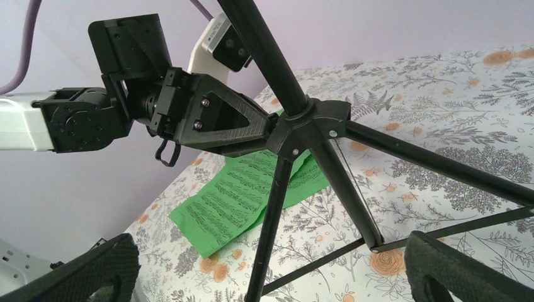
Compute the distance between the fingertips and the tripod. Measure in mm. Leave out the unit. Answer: 120
